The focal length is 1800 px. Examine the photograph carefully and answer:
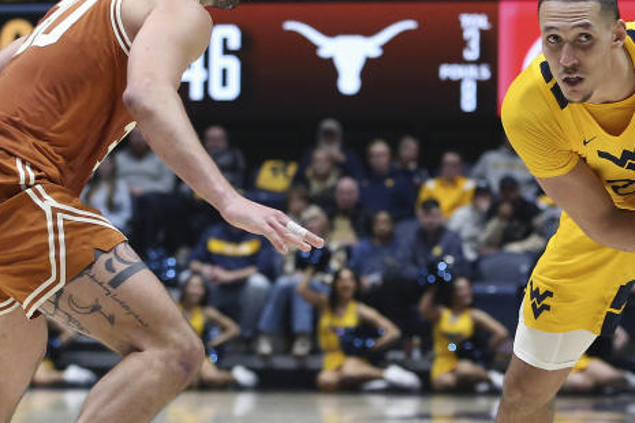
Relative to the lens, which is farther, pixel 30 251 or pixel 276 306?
pixel 276 306

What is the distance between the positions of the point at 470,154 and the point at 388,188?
6.98 feet

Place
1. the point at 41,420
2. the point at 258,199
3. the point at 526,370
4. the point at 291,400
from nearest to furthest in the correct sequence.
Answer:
the point at 526,370
the point at 41,420
the point at 291,400
the point at 258,199

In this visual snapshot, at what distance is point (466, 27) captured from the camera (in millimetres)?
15653

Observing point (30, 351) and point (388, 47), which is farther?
point (388, 47)

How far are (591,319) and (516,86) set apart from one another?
2.62 ft

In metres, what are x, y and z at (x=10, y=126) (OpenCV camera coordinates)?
(-0.82, -0.23, 4.86)

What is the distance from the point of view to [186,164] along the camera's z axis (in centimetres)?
440

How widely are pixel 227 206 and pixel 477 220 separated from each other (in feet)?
34.2

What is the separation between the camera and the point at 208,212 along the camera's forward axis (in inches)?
612

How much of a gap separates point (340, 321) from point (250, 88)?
2.93 m

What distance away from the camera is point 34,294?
15.4ft

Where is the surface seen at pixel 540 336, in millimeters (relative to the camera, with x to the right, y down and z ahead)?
(698, 392, 5613)

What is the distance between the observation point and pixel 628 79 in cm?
521

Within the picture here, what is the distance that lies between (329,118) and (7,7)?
10.0ft

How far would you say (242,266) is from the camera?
14.8m

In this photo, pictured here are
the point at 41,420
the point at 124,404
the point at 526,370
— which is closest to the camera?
the point at 124,404

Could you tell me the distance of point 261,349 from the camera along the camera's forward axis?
14.5 m

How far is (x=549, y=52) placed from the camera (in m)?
5.12

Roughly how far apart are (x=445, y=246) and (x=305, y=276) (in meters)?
1.17

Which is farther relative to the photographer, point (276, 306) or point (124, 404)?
point (276, 306)

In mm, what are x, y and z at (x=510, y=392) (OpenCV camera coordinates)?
(616, 579, 5727)

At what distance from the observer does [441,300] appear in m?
13.8
